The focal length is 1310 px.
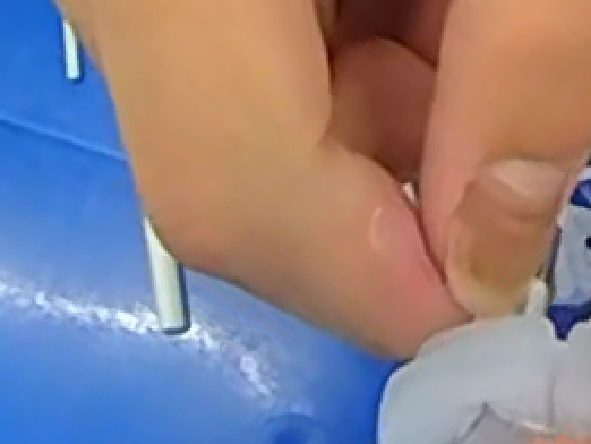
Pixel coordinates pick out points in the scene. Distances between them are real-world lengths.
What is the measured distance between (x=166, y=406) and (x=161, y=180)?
0.135 metres

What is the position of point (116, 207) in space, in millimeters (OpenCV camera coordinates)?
(-36, -3, 270)

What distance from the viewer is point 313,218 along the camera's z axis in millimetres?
129

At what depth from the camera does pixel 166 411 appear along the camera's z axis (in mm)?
258

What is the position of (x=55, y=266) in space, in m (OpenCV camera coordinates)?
(-0.047, 0.009, 0.269)

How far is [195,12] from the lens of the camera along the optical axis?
4.99 inches

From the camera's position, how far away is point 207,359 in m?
0.260

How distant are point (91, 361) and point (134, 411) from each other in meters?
0.013

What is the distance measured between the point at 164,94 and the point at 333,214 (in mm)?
20

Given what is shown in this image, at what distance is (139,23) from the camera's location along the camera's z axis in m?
0.128

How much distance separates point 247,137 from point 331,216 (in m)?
0.012

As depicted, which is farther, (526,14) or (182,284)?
(182,284)

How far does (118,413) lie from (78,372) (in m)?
0.012

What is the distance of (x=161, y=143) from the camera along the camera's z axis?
12.8cm

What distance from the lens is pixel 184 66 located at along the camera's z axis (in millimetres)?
127

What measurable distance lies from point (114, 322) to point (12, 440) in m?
0.029

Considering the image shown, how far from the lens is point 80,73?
277 mm

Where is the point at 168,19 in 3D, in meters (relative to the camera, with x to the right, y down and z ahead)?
(-0.012, -0.019, 0.127)

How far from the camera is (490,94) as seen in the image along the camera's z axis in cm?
13.1
